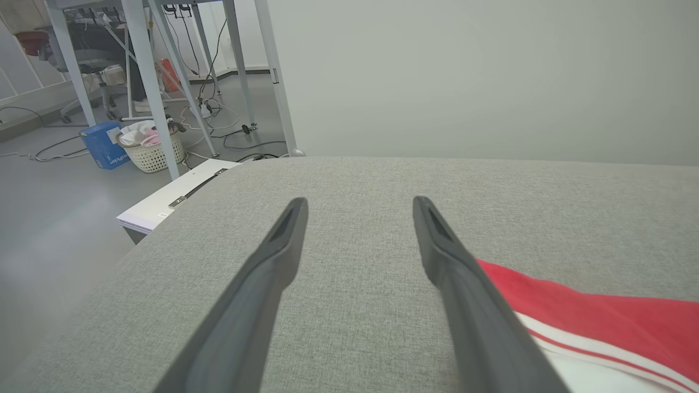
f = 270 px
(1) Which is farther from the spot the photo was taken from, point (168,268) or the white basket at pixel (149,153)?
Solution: white basket at pixel (149,153)
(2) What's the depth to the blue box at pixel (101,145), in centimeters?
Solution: 129.9
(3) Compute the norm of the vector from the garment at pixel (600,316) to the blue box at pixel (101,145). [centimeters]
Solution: 184.9
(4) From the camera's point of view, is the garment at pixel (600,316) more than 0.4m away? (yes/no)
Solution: no
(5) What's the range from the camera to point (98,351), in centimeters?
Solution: 20.5
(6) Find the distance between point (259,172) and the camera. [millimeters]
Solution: 433
